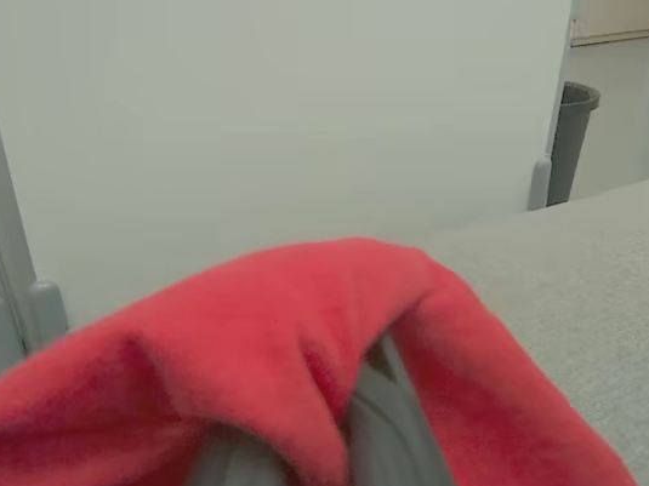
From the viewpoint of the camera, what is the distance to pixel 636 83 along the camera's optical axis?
281.9 centimetres

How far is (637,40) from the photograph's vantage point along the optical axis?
364.8cm

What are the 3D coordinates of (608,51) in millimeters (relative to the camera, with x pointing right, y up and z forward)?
(1585, 1071, 3369)

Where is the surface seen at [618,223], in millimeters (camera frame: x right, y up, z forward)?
(304, 20, 629)

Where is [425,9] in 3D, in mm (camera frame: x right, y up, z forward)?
(156, 364, 928)

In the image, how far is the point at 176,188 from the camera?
0.827 metres

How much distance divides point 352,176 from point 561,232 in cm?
43.4

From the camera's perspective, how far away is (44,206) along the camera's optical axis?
2.434ft

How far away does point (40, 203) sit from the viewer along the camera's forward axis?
73.8cm

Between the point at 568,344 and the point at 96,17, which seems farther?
the point at 96,17

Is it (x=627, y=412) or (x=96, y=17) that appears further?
(x=96, y=17)

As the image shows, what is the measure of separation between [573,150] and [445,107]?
0.485 metres

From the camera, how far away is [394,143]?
3.303 ft

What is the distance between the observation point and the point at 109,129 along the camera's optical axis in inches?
29.39

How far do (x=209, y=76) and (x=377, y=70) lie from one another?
0.279m

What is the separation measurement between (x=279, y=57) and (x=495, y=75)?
1.433 ft

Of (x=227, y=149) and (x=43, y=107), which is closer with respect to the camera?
(x=43, y=107)

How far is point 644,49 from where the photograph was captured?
11.361 ft

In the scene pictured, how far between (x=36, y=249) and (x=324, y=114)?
452 millimetres

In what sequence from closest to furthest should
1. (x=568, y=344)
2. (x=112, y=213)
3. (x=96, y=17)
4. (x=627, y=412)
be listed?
(x=627, y=412), (x=568, y=344), (x=96, y=17), (x=112, y=213)

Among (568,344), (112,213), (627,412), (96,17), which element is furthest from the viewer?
(112,213)

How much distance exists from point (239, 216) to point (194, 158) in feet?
0.399

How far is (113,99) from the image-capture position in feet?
2.411
